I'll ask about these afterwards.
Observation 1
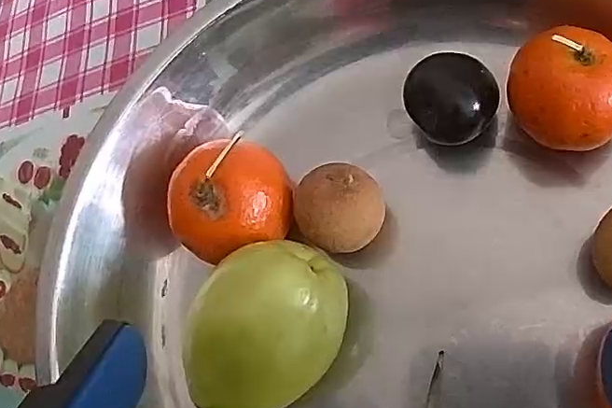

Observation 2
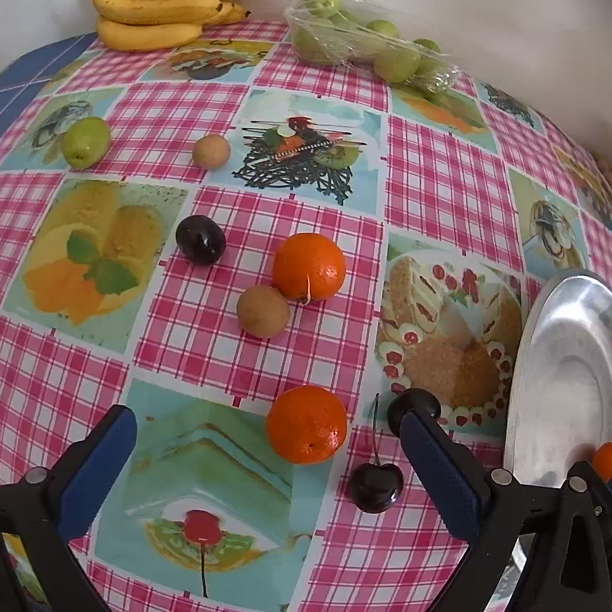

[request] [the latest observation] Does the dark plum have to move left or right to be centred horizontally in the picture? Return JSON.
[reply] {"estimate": "right"}
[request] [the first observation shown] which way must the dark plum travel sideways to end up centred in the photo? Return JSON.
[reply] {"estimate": "left"}
